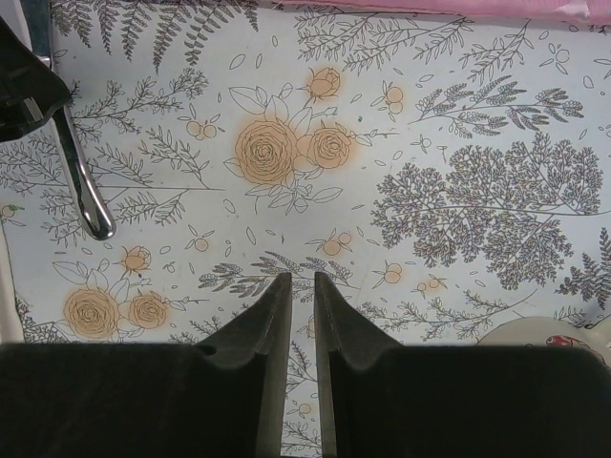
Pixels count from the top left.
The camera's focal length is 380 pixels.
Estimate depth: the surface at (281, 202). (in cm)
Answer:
25.1 cm
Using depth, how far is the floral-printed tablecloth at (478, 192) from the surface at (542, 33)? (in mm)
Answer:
102 mm
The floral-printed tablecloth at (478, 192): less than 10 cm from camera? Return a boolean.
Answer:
false
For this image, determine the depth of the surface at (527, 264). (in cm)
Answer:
26.2 cm
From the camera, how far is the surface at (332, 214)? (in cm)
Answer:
25.3 cm
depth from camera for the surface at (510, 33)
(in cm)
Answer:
22.8 cm
